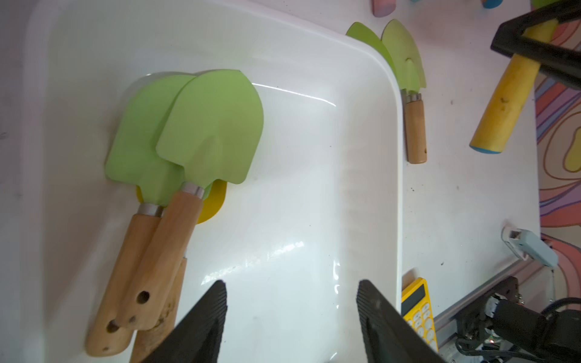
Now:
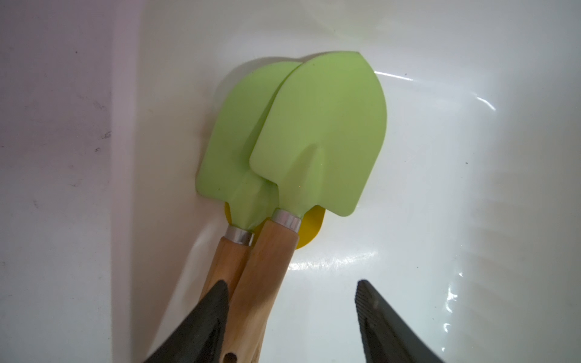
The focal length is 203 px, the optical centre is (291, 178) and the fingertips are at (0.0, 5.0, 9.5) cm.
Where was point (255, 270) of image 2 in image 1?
[163, 228]
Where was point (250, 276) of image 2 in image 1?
[159, 234]
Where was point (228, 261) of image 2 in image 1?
[141, 230]
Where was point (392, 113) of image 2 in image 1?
[268, 112]
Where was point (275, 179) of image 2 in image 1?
[181, 162]
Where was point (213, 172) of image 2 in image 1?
[122, 160]
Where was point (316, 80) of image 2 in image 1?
[208, 89]
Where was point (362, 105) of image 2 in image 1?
[243, 104]
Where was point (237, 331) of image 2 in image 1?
[149, 274]
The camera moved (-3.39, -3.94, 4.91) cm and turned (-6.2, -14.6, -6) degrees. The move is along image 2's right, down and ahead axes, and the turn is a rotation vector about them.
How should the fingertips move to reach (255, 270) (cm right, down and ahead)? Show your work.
Same point in image 1: (163, 228)
Lens distortion: small
Without the rotation = (163, 228) rotated by (6.2, 14.6, 6) degrees = (225, 192)
Parallax in y = 192 - 270 = -78 px
Pixels from centre = 192 - 178 = 14 px
Depth = (focal length * move down - pixels from centre * move ahead) / parallax = (203 * (-3.94) - 14 * 4.91) / (-78) = (-799.82 - 68.74) / (-78) = -868.56 / (-78) = 11.1 cm
Right of the camera ~ -2.0 cm
Down from the camera ~ 4.7 cm
From the fingertips = (right, down, depth) - fingertips = (-2.0, 4.7, 11.1) - (0.0, 5.0, 9.5) = (-2.0, -0.3, 1.6) cm
Between the fingers? no
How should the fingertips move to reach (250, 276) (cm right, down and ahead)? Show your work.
Same point in image 1: (159, 234)
Lens distortion: small
Without the rotation = (159, 234) rotated by (6.2, 14.6, 6) degrees = (222, 196)
Parallax in y = 196 - 276 = -80 px
Pixels from centre = 196 - 178 = 18 px
Depth = (focal length * move down - pixels from centre * move ahead) / parallax = (203 * (-3.94) - 18 * 4.91) / (-80) = (-799.82 - 88.38) / (-80) = -888.2 / (-80) = 11.1 cm
Right of the camera ~ -2.3 cm
Down from the camera ~ 5.0 cm
From the fingertips = (right, down, depth) - fingertips = (-2.3, 5.0, 11.1) - (0.0, 5.0, 9.5) = (-2.3, 0.0, 1.6) cm
Between the fingers? maybe
